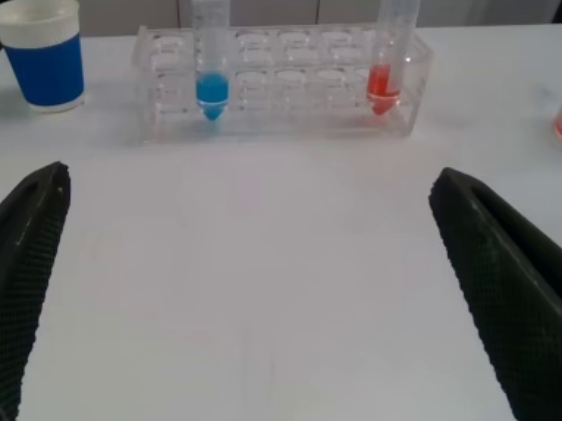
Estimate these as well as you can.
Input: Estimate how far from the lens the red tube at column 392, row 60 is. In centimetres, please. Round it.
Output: 40
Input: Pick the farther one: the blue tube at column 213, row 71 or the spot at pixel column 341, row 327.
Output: blue tube at column 213, row 71
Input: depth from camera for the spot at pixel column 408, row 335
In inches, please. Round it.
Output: 11
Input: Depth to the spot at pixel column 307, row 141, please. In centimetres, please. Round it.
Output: 42
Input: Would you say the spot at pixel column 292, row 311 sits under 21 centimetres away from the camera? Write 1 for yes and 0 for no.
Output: 0
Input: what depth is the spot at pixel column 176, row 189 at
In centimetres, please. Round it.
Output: 36
